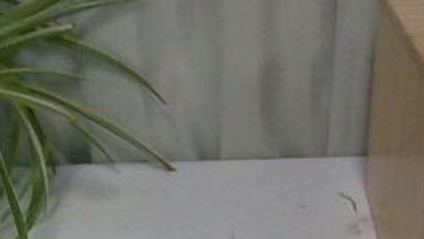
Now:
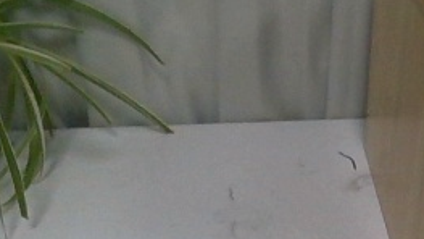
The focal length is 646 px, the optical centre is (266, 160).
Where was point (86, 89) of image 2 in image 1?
[88, 129]
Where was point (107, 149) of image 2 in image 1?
[109, 187]
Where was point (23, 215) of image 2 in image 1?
out of view
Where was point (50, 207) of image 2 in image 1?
out of view
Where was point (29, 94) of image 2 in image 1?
[32, 136]
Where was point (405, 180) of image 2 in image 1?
[405, 234]
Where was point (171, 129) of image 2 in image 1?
[173, 167]
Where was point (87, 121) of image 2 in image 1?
[90, 158]
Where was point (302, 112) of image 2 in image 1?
[303, 150]
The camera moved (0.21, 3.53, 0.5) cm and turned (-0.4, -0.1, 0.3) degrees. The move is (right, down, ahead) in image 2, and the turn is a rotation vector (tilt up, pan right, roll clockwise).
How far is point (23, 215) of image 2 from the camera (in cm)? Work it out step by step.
In image 1: out of view, so can't triangulate
Depth by eye: about 53.2 cm
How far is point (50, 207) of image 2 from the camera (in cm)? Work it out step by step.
In image 1: out of view, so can't triangulate
Depth by eye: about 55.9 cm
